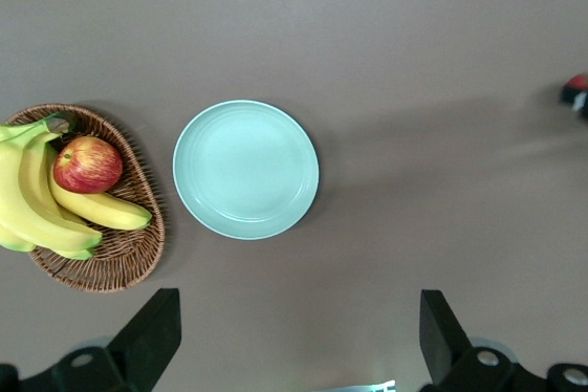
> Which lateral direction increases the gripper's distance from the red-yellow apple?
right
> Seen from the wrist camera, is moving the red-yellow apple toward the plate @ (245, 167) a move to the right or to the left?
right
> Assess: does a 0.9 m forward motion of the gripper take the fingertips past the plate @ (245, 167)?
Yes.
